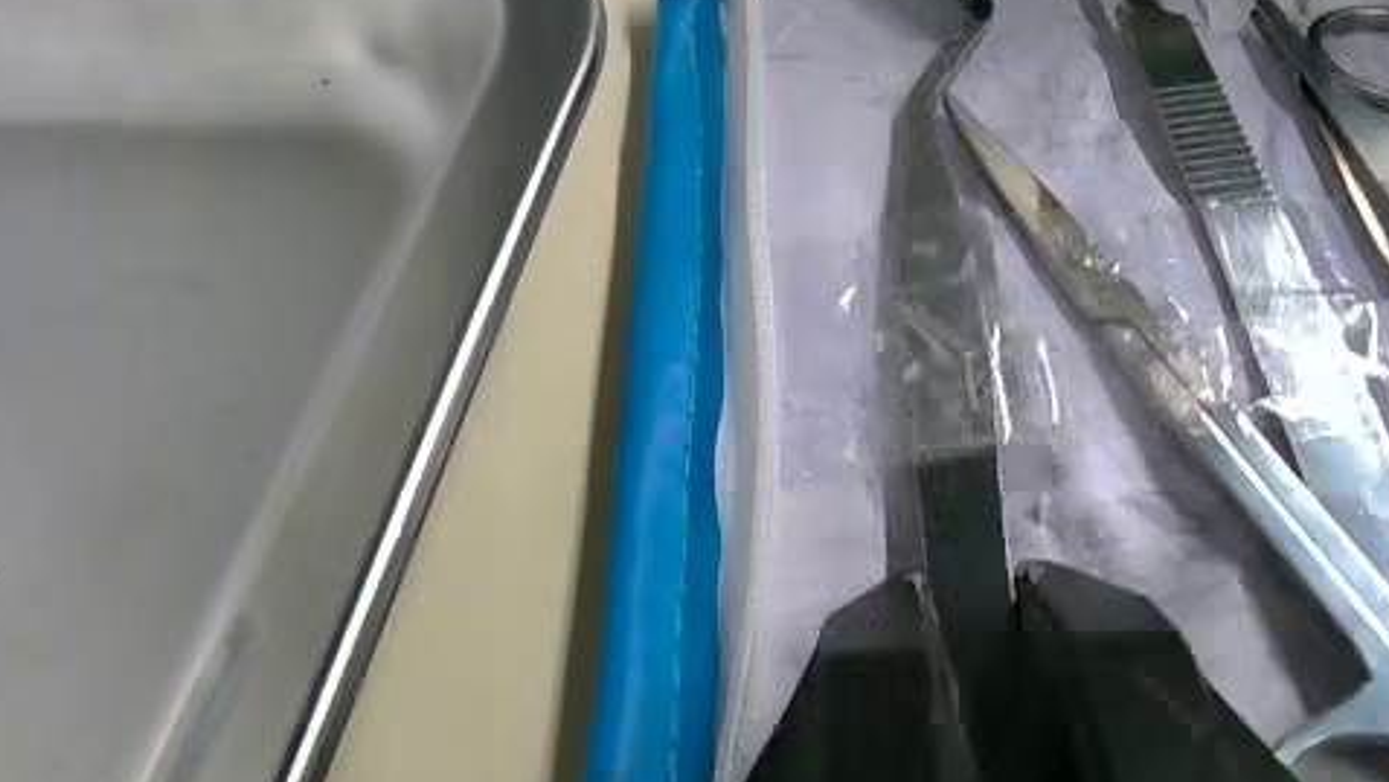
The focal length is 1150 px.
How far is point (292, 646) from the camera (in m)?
0.096
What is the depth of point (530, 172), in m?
0.130
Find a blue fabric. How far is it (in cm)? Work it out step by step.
Pixel: (655, 716)
Opposite edges: (610, 564), (717, 575)
Span in pixels = √((717 - 610)² + (575 - 564)²) = 108 px
True span ≈ 1.0 cm
Depth = focal length · true span / span in pixels = 1150 · 1.0 / 108 = 10.6 cm
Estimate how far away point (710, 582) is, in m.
0.108
